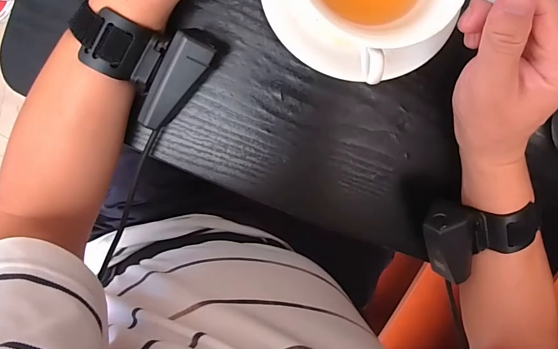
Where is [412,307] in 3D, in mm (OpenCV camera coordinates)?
(288, 302, 807)

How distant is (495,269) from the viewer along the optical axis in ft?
0.907

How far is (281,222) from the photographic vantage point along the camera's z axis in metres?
0.436

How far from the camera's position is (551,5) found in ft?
0.480

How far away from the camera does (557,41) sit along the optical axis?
0.506ft

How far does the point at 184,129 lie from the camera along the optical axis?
29.0 centimetres

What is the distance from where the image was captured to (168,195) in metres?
0.428

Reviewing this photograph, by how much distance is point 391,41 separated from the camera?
19.4cm

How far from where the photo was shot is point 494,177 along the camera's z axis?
0.764ft

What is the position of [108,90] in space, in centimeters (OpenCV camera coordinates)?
(-11.2, -5.2, 23.2)

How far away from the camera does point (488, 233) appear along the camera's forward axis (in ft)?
0.853
